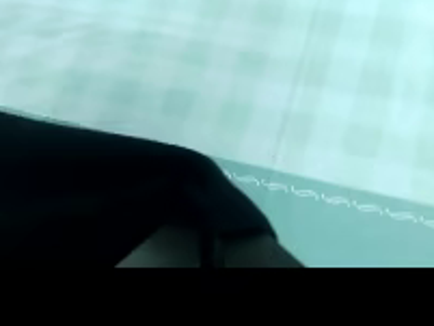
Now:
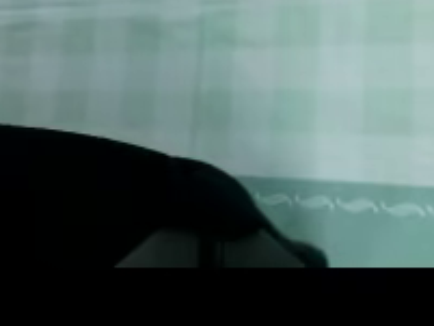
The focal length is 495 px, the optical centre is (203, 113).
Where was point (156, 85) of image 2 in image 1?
[253, 93]
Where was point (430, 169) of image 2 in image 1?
out of view
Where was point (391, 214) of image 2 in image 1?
[430, 226]
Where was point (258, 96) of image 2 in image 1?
[336, 118]
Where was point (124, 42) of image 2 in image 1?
[233, 56]
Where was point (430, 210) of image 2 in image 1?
out of view
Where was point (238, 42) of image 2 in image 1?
[327, 76]
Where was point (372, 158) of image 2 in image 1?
[420, 182]
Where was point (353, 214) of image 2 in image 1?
[398, 221]
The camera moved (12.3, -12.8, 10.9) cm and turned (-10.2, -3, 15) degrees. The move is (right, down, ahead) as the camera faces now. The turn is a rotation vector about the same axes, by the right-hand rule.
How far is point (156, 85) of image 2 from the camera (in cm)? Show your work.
Match in image 1: (253, 93)
Lens distortion: small
Corrected for the turn = (253, 93) rotated by (10.2, 3, -15) degrees = (262, -13)
Shift in x = 262 − 156 = 106 px
Pixels from centre = 262 − 203 = 59 px
Depth = (focal length × move right − pixels from centre × move ahead) ÷ shift = (495 × 12.3 − 59 × 10.9) ÷ 106 = (6088.5 − 643.1) ÷ 106 = 5445.4 ÷ 106 = 51.4 cm
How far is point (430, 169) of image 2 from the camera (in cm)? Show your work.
Match in image 1: out of view, so can't triangulate
Depth by eye ≈ 41.6 cm
